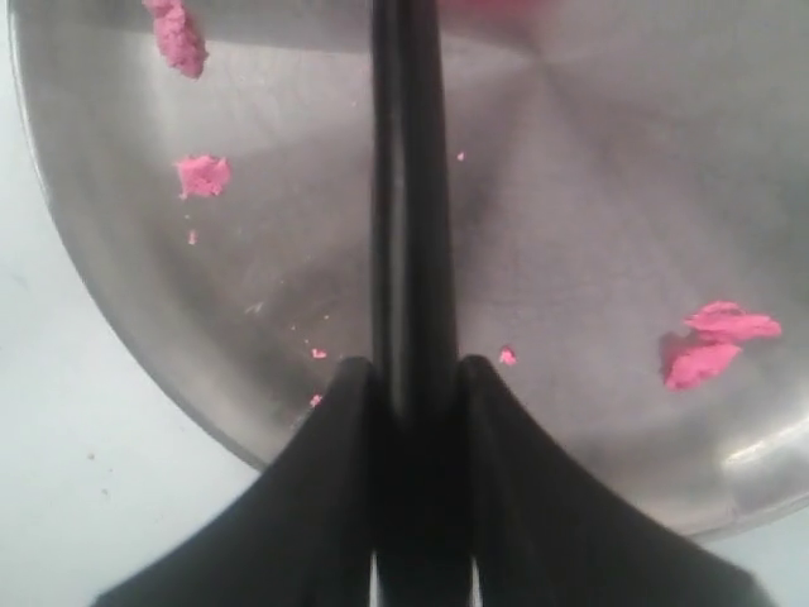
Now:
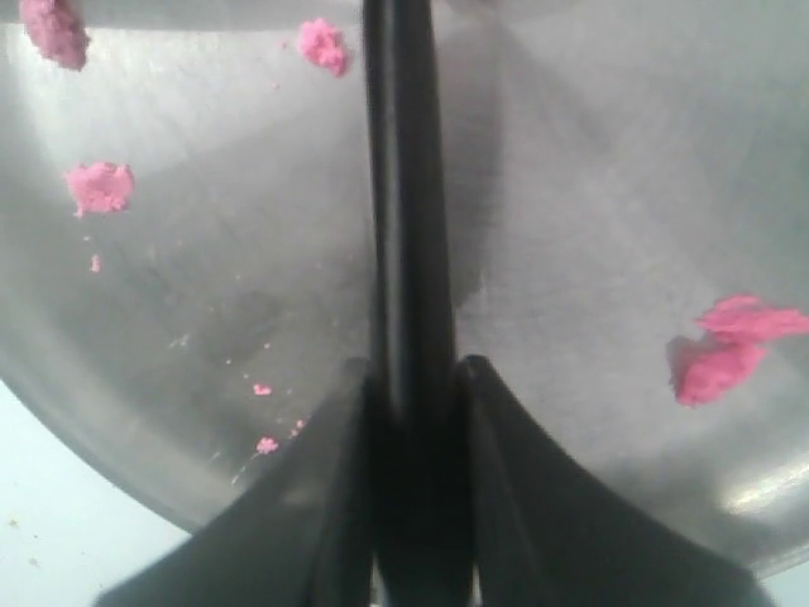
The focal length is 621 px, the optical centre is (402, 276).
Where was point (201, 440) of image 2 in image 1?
[265, 391]
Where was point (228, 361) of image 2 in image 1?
[293, 327]
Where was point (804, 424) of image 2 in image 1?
[769, 412]
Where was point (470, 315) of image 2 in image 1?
[498, 303]
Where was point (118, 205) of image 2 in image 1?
[216, 191]
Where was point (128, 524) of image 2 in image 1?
[193, 461]
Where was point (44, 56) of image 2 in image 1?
[170, 65]
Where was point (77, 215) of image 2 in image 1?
[182, 197]
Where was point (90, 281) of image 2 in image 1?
[187, 251]
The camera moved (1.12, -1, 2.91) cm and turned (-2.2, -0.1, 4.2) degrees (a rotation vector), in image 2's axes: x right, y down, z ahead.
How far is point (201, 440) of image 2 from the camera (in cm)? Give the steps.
In image 1: (265, 391)
Lens distortion: small
Without the rotation = (265, 391) rotated by (2.2, 0.1, -4.2) degrees = (275, 376)
Disparity in x = 275 − 201 = 74 px
Pixels from centre = 275 − 402 = -127 px
Depth = (focal length × move right − pixels from centre × move ahead) / disparity = (621 × 1.12 − (-127) × 2.91) / 74 = (695.52 − (-369.57)) / 74 = 1065.09 / 74 = 14.4 cm
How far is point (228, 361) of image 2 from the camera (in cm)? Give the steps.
In image 1: (293, 327)
Lens distortion: small
Without the rotation = (293, 327) rotated by (2.2, 0.1, -4.2) degrees = (298, 311)
Disparity in x = 298 − 228 = 70 px
Pixels from centre = 298 − 402 = -104 px
Depth = (focal length × move right − pixels from centre × move ahead) / disparity = (621 × 1.12 − (-104) × 2.91) / 70 = (695.52 − (-302.64)) / 70 = 998.16 / 70 = 14.3 cm
